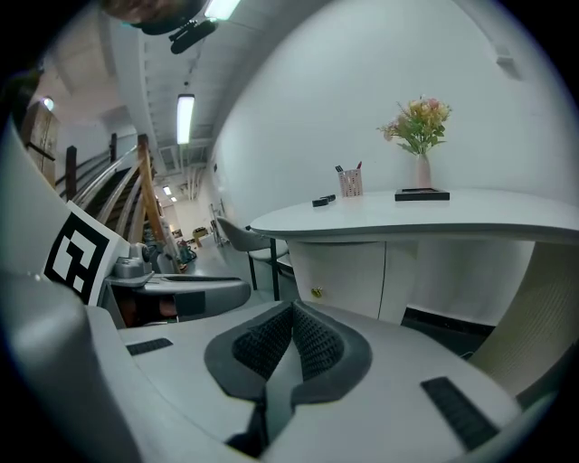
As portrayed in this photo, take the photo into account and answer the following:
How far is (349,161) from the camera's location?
71.1 centimetres

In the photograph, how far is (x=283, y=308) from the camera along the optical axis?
3.62 inches

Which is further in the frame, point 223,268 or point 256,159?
point 223,268

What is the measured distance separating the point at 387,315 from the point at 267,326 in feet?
1.272

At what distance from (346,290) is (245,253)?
100.23 inches

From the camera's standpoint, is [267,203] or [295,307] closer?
[295,307]

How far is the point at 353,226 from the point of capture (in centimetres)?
16.3

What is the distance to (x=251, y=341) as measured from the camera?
0.201 ft

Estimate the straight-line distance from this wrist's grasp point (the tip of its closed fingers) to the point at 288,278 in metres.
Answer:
1.449

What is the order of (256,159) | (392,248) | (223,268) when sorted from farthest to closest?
(223,268) > (256,159) > (392,248)

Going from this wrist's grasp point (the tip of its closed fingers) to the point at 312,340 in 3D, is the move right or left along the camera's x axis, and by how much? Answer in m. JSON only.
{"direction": "right", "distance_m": 0.020}

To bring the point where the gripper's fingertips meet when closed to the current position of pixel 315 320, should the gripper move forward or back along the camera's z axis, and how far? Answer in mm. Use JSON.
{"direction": "back", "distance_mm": 30}

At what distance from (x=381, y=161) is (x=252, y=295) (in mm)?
1546

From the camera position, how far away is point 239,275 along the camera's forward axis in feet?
5.980

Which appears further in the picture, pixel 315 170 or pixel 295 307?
pixel 315 170

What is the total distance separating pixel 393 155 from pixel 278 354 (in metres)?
0.824

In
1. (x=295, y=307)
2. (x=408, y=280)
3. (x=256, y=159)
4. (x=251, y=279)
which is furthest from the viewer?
(x=251, y=279)

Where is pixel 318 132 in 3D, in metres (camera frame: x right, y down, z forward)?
(0.179, -0.673, 0.787)

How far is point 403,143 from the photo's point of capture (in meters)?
0.417

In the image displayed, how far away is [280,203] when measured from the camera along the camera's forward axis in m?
1.329

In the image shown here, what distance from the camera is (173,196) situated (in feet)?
14.165

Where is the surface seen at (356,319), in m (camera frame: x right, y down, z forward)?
(0.038, 0.051, 0.069)

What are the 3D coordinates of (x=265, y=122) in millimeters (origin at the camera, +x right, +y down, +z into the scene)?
(-264, -1110, 1144)

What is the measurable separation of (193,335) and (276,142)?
138.6 cm

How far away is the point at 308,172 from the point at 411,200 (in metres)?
0.825

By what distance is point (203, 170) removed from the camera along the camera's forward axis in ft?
13.450

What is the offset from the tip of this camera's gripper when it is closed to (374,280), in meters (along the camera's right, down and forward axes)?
(0.181, 0.048, 0.152)
